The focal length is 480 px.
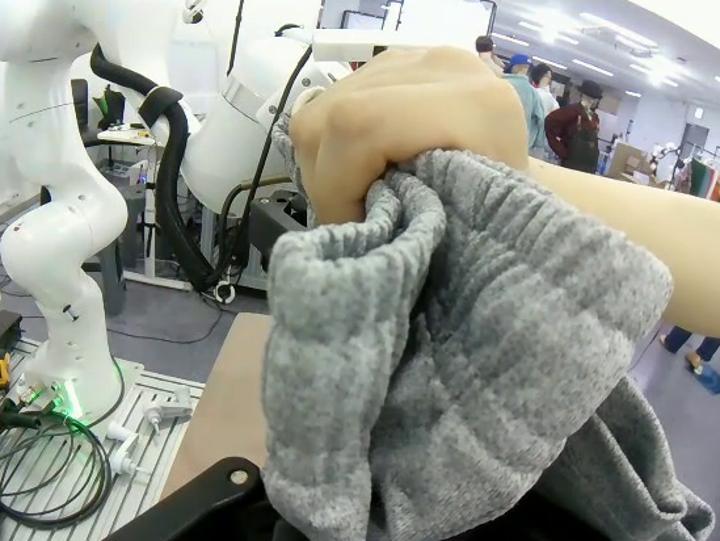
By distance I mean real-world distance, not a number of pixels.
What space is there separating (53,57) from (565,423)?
2.673 feet

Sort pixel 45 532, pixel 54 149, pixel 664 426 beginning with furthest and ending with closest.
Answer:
pixel 664 426, pixel 54 149, pixel 45 532

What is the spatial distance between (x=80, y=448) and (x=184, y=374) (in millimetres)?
1315

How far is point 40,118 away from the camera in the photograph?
0.604 metres

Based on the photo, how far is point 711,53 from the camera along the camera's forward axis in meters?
3.543

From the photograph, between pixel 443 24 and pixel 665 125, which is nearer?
pixel 443 24

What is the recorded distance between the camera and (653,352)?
111.11 inches

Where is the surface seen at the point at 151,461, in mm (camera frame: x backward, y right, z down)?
(-691, -344, 315)

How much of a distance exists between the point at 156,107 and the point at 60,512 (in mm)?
623

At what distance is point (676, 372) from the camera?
2634mm

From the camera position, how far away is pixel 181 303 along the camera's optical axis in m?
2.413

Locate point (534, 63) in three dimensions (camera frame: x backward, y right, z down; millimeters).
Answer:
(-3950, 1628, -1927)

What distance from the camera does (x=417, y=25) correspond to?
3.950 meters

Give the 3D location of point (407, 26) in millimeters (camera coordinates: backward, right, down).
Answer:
(-3954, 432, -2227)

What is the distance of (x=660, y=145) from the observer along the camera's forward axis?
4977 mm

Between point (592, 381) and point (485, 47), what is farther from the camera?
point (485, 47)

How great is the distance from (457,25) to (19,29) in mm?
4188

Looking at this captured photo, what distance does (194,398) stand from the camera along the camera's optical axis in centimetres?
83.7

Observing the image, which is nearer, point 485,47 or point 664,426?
point 664,426

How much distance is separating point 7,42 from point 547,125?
4.027 meters

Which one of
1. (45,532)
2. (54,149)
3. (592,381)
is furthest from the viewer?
(54,149)

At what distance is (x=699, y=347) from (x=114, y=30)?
3567mm

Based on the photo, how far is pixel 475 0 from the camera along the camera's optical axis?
3.912 metres
